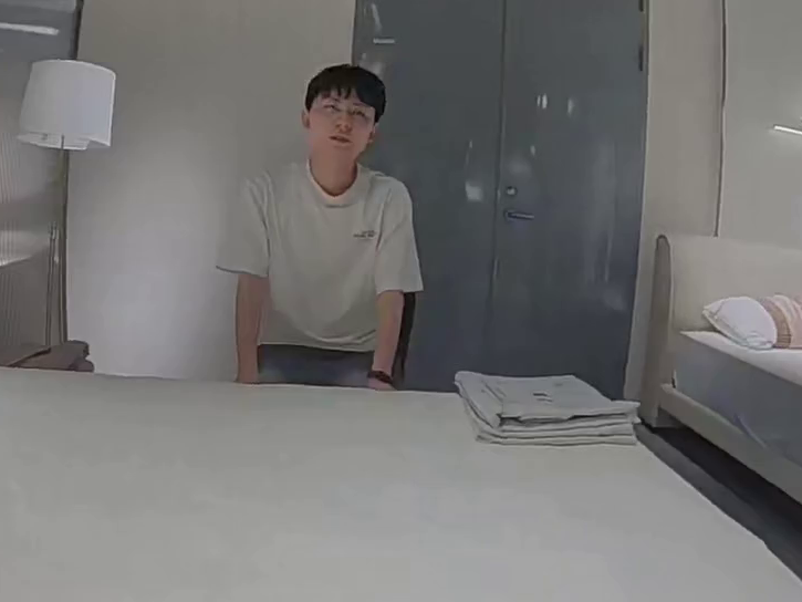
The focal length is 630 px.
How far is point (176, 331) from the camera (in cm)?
279.6
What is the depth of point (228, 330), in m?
2.82
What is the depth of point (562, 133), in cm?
280.8
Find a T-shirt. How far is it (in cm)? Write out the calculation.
Position in the image: (325, 253)
Edges: (223, 246), (419, 264)
Apparent span = √((419 - 223)² + (264 - 246)²) = 197 px
Real span ≈ 47.8 cm
Depth = focal length · real span / apparent span = 630 · 47.8 / 197 = 152.9 cm
